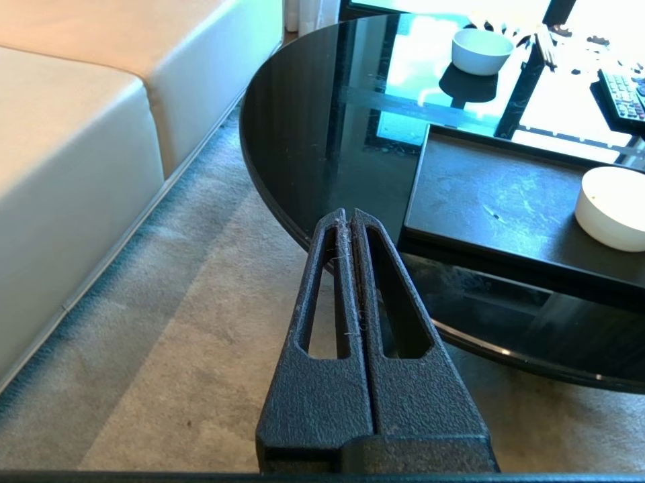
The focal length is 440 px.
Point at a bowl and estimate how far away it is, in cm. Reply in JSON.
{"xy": [482, 47], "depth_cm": 88.9}
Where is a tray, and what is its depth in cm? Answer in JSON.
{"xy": [490, 223], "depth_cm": 54.4}
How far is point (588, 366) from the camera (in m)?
0.42
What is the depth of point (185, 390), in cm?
83.8
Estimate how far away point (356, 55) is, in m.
0.86
